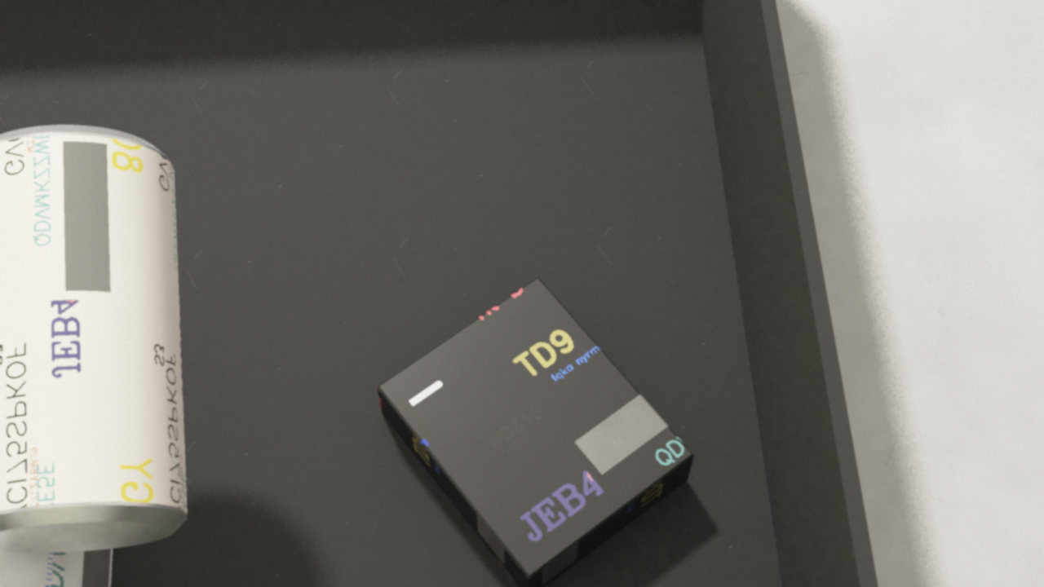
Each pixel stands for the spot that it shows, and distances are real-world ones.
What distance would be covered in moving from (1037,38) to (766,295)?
0.213 meters

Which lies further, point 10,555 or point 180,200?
point 180,200

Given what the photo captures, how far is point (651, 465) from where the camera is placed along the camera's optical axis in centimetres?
56.2

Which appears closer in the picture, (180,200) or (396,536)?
(396,536)

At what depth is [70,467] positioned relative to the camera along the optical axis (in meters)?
0.446

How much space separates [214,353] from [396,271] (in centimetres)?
7.9

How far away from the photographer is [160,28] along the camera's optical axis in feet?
2.243

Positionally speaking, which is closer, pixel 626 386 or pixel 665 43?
pixel 626 386

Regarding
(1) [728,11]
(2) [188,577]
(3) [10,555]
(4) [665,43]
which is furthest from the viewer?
(4) [665,43]

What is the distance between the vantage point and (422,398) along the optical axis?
22.60 inches

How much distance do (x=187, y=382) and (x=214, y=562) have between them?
74 millimetres

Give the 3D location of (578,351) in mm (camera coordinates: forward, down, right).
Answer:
(583, 22, 21)

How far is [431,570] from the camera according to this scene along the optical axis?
22.51 inches

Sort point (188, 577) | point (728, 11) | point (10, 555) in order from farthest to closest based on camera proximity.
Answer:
point (728, 11), point (188, 577), point (10, 555)

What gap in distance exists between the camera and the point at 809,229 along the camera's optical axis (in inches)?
19.81

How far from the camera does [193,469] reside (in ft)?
1.935

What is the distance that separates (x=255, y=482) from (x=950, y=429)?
26.5 cm

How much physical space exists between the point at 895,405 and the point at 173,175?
287 mm

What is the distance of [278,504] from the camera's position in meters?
0.583

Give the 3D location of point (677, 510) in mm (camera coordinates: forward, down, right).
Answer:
(582, 81, 58)

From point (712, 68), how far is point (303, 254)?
0.187 m

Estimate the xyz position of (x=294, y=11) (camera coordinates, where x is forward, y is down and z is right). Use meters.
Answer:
(0.688, -0.124, -0.100)

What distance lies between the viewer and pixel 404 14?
0.688m
